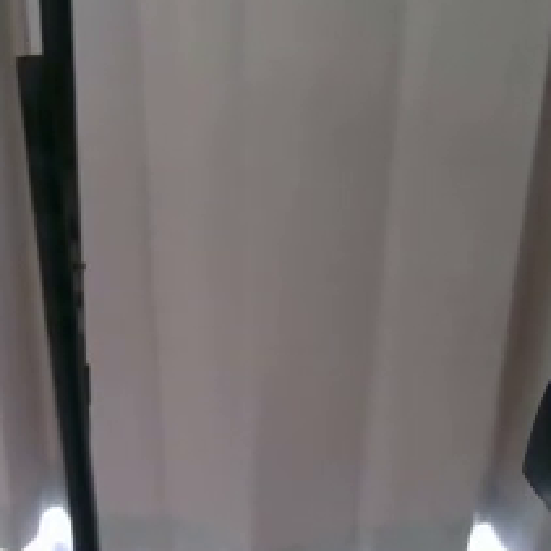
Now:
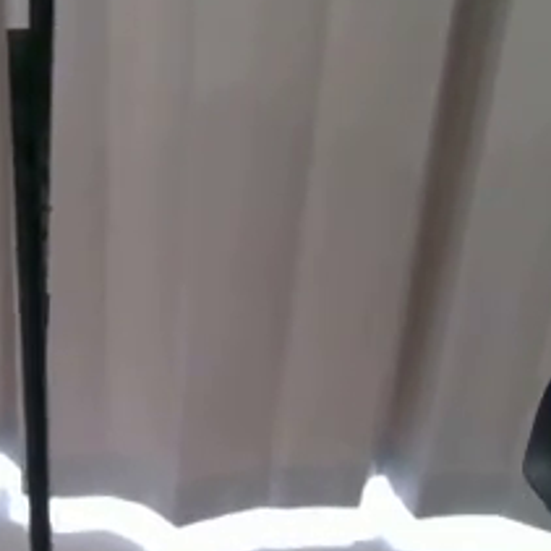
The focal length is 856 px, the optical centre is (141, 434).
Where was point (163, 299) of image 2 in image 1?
[226, 343]
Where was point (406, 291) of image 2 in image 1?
[510, 318]
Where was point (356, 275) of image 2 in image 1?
[451, 304]
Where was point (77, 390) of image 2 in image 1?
[133, 446]
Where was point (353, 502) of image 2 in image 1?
out of view
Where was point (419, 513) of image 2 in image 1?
out of view
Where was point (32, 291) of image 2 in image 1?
[67, 370]
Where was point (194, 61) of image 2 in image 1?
[250, 70]
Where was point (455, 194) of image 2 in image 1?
out of view
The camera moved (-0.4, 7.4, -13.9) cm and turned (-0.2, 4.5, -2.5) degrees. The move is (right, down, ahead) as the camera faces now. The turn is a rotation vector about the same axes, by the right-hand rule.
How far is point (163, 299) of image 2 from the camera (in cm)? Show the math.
Match in image 1: (226, 343)
Lens distortion: small
With the camera's turn undone = (226, 343) rotated by (0.2, -4.5, 2.5) degrees = (162, 343)
Parallax in y = 343 - 299 = 44 px
Pixels from centre = 343 - 434 = -91 px
Depth = (focal length * move down - pixels from centre * move ahead) / parallax = (856 * 7.4 - (-91) * (-13.9)) / 44 = (6334.4 - 1264.9) / 44 = 5069.5 / 44 = 115.2 cm
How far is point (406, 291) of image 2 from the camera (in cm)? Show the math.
Match in image 1: (510, 318)
Lens distortion: small
With the camera's turn undone = (510, 318) rotated by (0.2, -4.5, 2.5) degrees = (437, 333)
Parallax in y = 333 - 291 = 42 px
Pixels from centre = 333 - 434 = -101 px
Depth = (focal length * move down - pixels from centre * move ahead) / parallax = (856 * 7.4 - (-101) * (-13.9)) / 42 = (6334.4 - 1403.9) / 42 = 4930.5 / 42 = 117.4 cm
